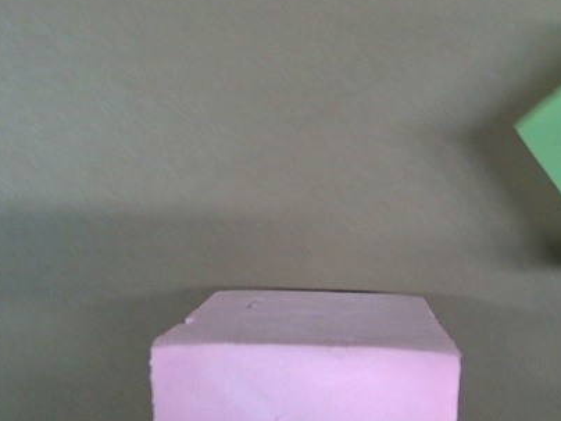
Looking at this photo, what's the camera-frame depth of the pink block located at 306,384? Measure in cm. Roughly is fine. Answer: 10 centimetres.
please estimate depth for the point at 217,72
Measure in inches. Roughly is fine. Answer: Approximately 7 inches.
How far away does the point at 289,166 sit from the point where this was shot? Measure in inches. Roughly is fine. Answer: Close to 7 inches.
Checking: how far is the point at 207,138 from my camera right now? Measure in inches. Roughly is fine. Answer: About 7 inches from the camera.
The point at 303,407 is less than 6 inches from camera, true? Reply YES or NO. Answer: YES.
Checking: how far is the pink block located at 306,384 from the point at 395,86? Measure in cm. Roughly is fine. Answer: Around 11 centimetres, point to point.
